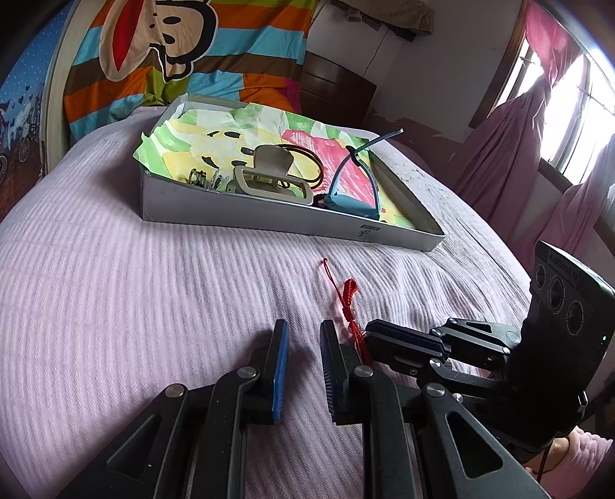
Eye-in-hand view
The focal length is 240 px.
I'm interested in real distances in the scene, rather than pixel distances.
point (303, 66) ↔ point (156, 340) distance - 169.1 cm
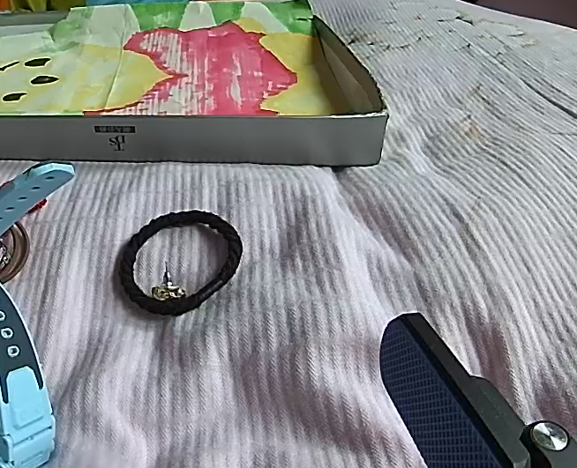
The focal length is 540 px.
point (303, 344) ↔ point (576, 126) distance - 24.6 cm
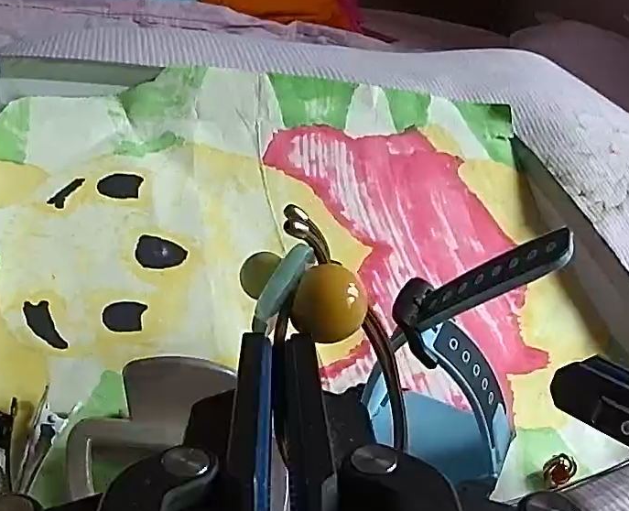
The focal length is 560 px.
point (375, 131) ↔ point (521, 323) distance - 14.6 cm
